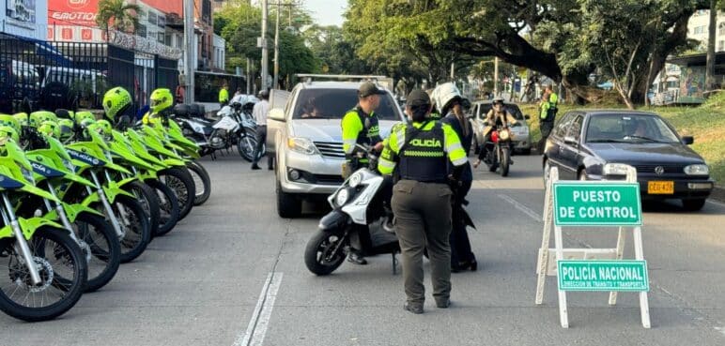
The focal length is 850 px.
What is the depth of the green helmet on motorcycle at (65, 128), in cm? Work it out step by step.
Edges: (64, 118), (67, 141)
True size ~ 23.8 cm
Size in the image = sqrt((67 - 64)**2 + (141 - 118)**2) = 23 px
Distance = focal length * true size / size in the image = 850 * 23.8 / 23 = 879.6 cm
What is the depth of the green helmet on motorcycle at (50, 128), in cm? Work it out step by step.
Edges: (37, 127), (60, 133)
True size ~ 24.8 cm
Size in the image = sqrt((60 - 37)**2 + (133 - 127)**2) = 24 px
Distance = focal length * true size / size in the image = 850 * 24.8 / 24 = 878.3 cm
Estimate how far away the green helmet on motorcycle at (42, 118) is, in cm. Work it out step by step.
Edges: (29, 122), (55, 114)
True size ~ 29.1 cm
Size in the image = sqrt((55 - 29)**2 + (122 - 114)**2) = 27 px
Distance = focal length * true size / size in the image = 850 * 29.1 / 27 = 916.1 cm
